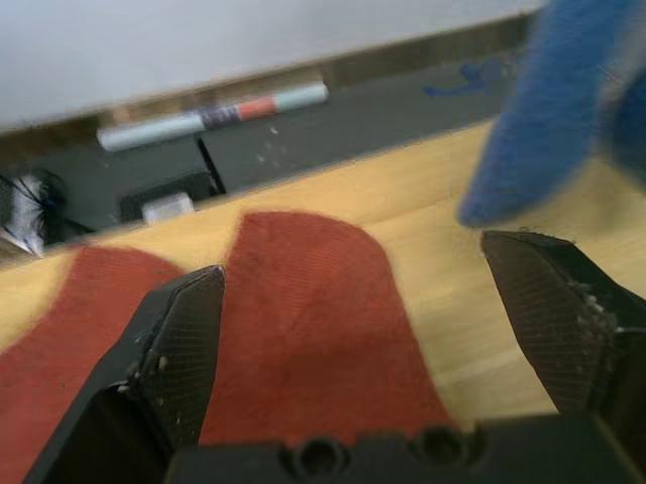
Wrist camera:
Please report the distance between the lens and the red sock at <302, 313>. Answer in centimetres.
15.4 cm
Find the depth of the surface at <528, 295>. Answer in centimetres.
8.5 cm
Judge whether the surface at <417, 212> lies more than 40 cm away from the camera. True or false?
False
